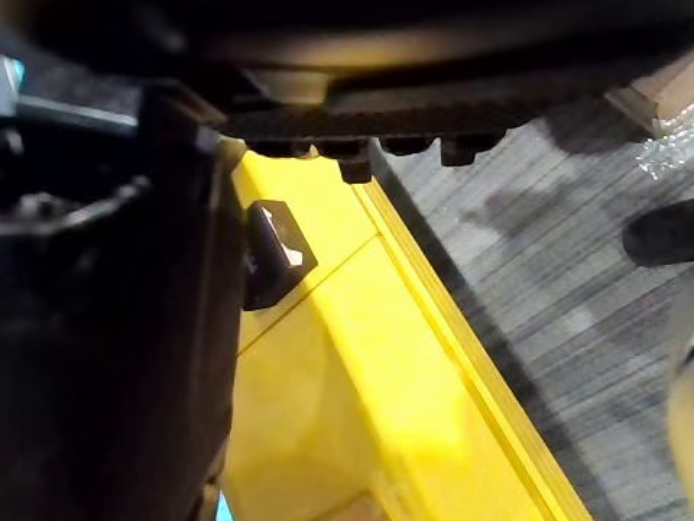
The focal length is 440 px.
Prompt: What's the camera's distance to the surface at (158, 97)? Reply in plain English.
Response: Estimated at 1.8 inches.

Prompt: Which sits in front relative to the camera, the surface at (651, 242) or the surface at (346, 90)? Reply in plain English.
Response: Looks like the surface at (346, 90).

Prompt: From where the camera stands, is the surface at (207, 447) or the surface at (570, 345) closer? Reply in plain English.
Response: I'd say the surface at (207, 447).

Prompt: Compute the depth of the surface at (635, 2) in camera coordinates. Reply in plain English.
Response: I'd say 1.6 inches.

